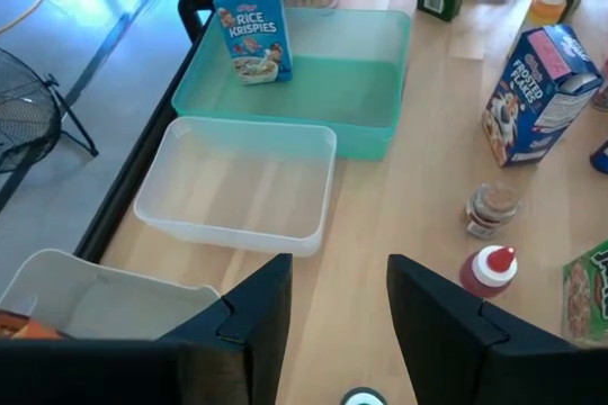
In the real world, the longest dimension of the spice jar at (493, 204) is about 0.058 metres.
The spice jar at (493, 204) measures 0.038 metres across.
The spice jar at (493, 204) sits 0.324 metres from the camera.
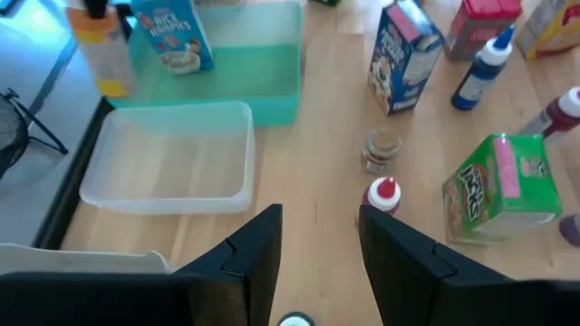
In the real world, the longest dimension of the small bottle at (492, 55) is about 0.115 metres.
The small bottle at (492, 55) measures 0.032 metres across.
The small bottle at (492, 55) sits 0.330 metres from the camera.
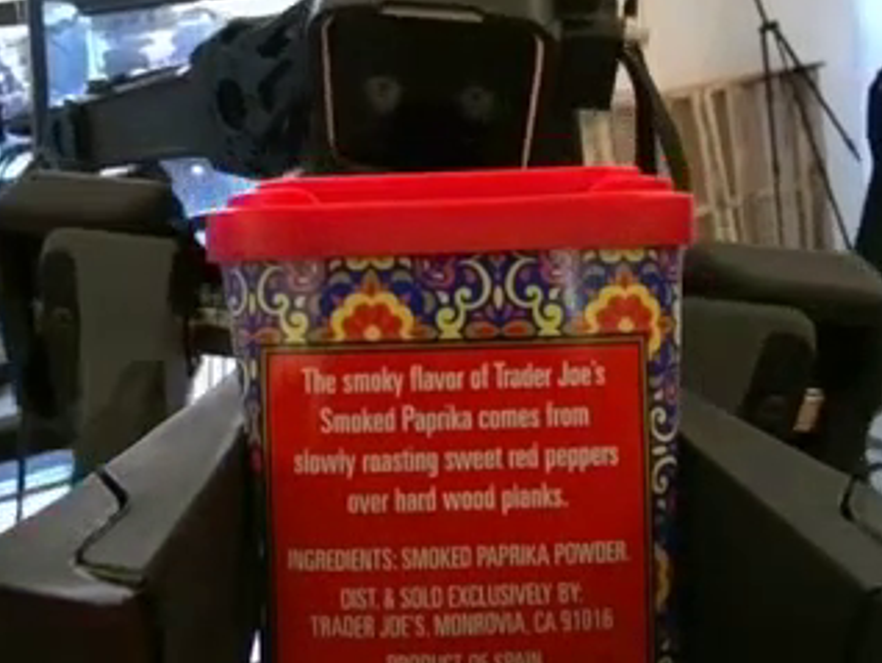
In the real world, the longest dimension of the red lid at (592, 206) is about 0.044 metres.
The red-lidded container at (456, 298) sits 0.081 metres from the camera.
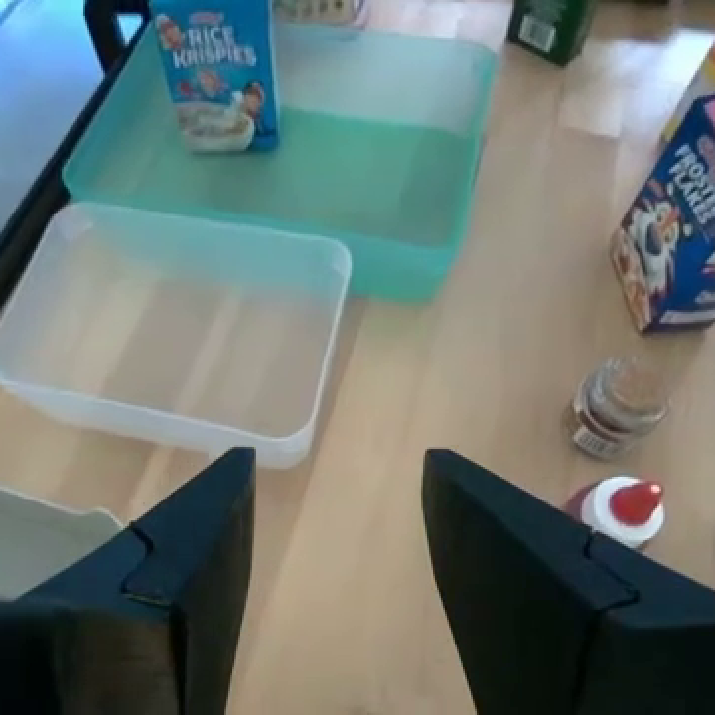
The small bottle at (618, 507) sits 0.254 metres from the camera.
